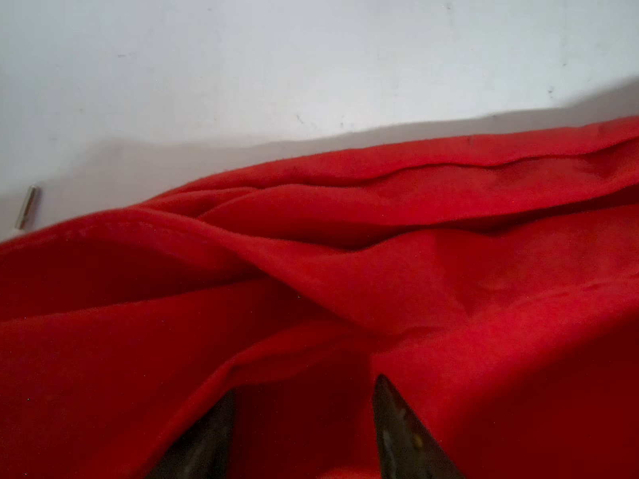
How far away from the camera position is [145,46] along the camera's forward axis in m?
0.108

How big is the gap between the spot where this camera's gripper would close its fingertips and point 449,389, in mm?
53

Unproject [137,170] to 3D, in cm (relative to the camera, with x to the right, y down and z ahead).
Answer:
(-7.5, -2.7, 10.5)

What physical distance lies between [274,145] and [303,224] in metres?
0.039

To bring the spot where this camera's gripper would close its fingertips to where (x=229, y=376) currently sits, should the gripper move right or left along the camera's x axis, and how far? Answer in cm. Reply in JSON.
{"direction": "left", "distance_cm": 2.0}

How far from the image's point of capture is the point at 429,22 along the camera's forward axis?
119 millimetres

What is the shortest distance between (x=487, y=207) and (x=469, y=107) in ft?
0.152

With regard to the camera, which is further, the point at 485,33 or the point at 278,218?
the point at 485,33

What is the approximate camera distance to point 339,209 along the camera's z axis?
92mm

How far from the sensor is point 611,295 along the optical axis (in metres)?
0.103

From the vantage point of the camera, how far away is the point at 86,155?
0.104 metres

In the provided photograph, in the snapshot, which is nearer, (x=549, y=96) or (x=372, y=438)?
(x=372, y=438)

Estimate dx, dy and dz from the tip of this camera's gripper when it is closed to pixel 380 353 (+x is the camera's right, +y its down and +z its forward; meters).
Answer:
(0.028, -0.013, -0.001)

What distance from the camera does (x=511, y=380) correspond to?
4.08 inches

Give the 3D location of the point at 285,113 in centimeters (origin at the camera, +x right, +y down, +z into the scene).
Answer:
(-1.5, -5.0, 11.2)

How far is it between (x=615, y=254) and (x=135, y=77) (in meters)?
0.193

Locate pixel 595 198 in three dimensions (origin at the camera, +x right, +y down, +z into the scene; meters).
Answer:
(0.102, -0.014, 0.107)

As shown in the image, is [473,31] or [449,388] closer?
[449,388]

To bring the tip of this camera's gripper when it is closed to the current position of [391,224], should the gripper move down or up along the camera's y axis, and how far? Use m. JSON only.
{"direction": "up", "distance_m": 0.054}

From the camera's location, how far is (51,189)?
0.334 ft

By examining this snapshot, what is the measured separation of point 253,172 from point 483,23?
118 mm

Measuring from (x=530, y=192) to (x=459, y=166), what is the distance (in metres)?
0.026

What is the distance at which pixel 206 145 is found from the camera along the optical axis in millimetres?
108

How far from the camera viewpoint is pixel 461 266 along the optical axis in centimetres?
9.6

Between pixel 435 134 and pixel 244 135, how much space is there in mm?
80
